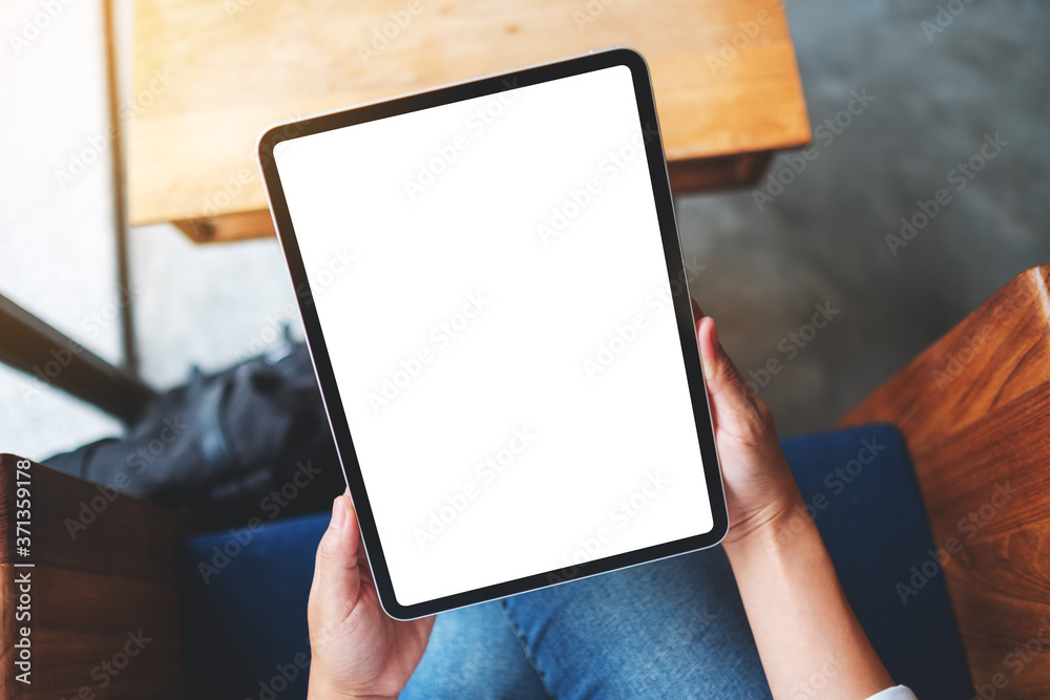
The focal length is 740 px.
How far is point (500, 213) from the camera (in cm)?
37.2
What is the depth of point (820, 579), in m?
0.429
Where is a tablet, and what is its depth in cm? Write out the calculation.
Pixel: (502, 331)
Endpoints: (447, 87), (557, 582)
Size in pixels = √((557 − 447)² + (582 − 87)²) = 507 px
Real size ≈ 25.9 cm
Distance = focal length × real size / size in pixels = 740 × 25.9 / 507 = 37.8 cm
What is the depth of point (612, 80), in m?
0.363
